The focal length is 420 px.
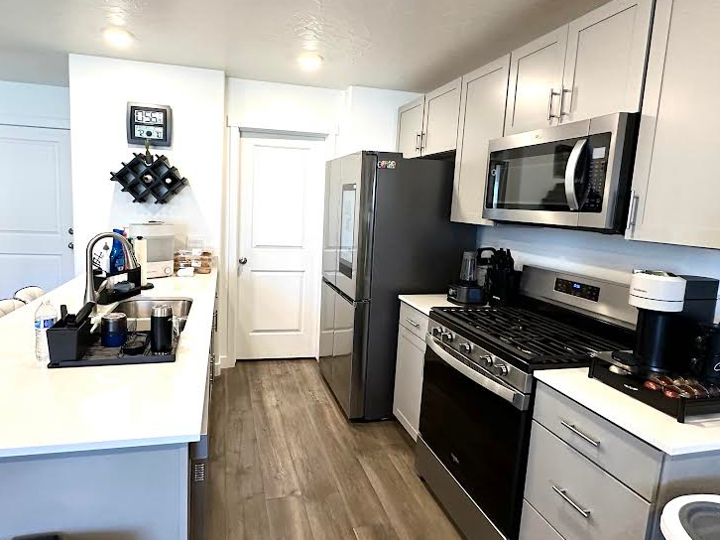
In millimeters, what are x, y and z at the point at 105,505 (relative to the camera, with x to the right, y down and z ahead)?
(-641, 589, 1020)

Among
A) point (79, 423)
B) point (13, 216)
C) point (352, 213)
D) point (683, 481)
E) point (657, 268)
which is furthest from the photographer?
point (13, 216)

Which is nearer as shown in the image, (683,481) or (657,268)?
(683,481)

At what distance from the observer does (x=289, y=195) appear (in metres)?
3.64

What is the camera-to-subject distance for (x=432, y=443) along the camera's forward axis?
2.20m

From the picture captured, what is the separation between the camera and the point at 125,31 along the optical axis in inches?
90.9

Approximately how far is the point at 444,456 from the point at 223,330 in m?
2.18

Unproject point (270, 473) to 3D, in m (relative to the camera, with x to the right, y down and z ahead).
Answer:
(-0.50, 1.11, 2.30)

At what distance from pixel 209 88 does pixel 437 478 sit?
2.96 meters

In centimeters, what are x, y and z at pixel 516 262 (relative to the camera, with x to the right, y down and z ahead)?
(94, -5, 267)

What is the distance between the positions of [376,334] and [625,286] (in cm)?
138

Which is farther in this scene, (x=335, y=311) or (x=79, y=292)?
(x=335, y=311)

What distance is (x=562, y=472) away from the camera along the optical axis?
59.2 inches

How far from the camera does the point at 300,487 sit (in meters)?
2.21

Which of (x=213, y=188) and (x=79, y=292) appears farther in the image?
(x=213, y=188)

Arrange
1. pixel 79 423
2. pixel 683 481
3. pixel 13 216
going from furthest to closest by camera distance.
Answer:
pixel 13 216 → pixel 683 481 → pixel 79 423

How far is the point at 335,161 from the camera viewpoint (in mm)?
3140

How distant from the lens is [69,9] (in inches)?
79.3

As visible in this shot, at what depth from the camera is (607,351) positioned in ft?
5.47

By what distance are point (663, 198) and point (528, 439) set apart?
0.98 meters

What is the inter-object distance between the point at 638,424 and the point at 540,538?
2.13 ft

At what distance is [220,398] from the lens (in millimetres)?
3054

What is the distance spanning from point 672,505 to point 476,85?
6.98 feet
